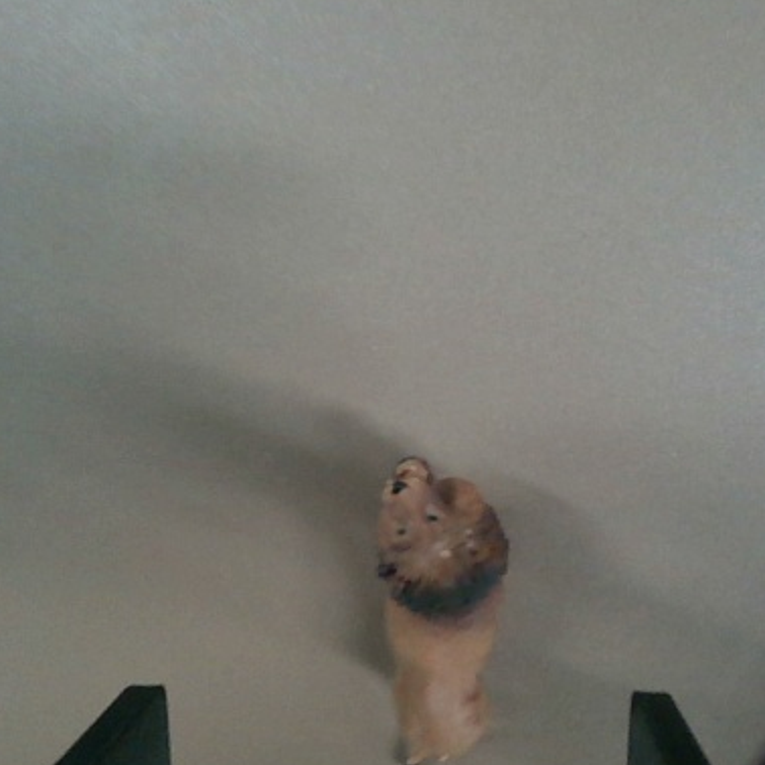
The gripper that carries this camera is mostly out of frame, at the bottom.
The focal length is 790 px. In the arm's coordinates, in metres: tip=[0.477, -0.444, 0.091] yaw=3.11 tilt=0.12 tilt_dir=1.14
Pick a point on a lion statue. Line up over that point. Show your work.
Lion statue: at (442, 634)
Spot straight below the gripper: (415, 658)
Offset right in the image ≈ 0.007 m
Offset up in the image ≈ 0.008 m
Image right, in the arm's axes = (cos(yaw), sin(yaw)) = (cos(3.11), sin(3.11)) = (-1.000, 0.032)
Image up, in the arm's axes = (-sin(yaw), cos(yaw)) = (-0.032, -1.000)
Move = offset right · image right + offset up · image up = 0.007 · (-1.000, 0.032) + 0.008 · (-0.032, -1.000) = (-0.007, -0.008) m
Target = tip + move = (0.477, -0.444) + (-0.007, -0.008) = (0.470, -0.452) m
Length of the move = √((-0.007)² + (-0.008)²) = 0.011 m
Already lined up (within 0.02 m)? 0.011 < 0.02, so yes
